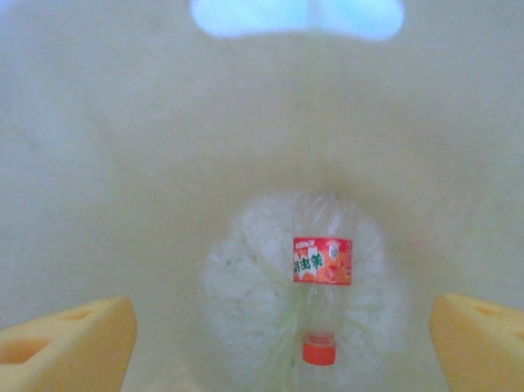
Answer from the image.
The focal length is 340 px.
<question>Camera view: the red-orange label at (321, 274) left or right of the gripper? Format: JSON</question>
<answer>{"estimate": "right"}</answer>
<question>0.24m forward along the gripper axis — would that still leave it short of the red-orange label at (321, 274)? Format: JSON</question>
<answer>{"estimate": false}</answer>
